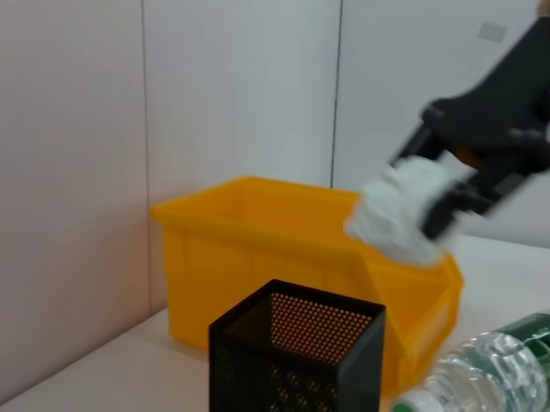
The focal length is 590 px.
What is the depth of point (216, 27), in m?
0.584
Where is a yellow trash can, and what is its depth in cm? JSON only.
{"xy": [259, 256], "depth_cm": 42.4}
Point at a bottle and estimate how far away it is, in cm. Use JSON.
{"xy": [495, 368], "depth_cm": 37.7}
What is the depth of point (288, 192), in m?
0.545
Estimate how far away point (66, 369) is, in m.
0.459
